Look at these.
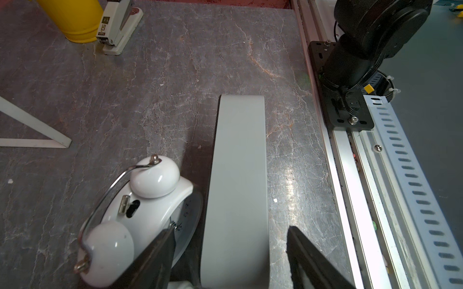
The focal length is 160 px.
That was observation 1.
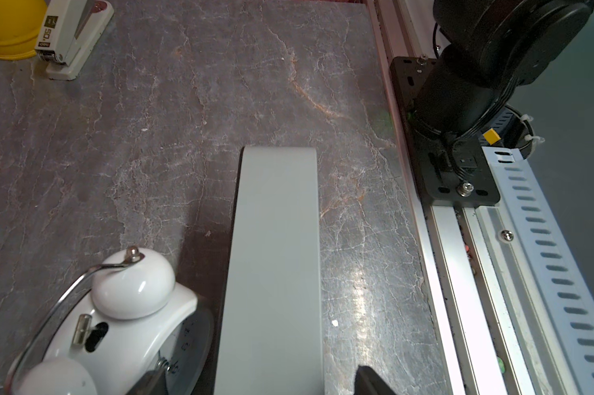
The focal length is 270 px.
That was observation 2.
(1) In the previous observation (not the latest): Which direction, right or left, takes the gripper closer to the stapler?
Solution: Left
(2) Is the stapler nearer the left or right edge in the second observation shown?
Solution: Left
